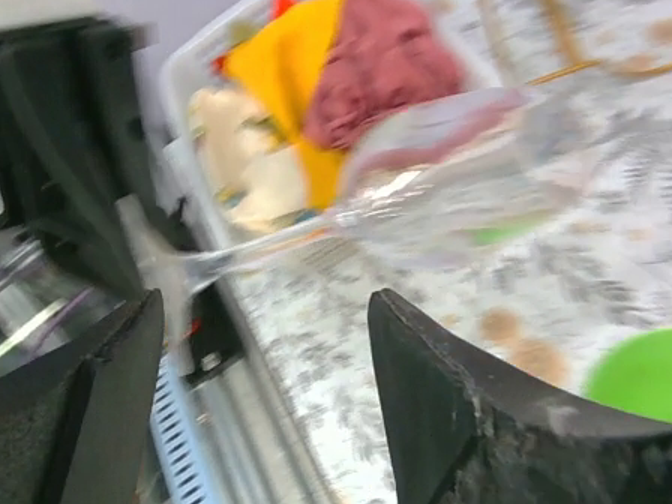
Operator: The green bowl at <669, 374> closer than 4.7 inches to the fingertips? Reply YES or NO.
Robot: NO
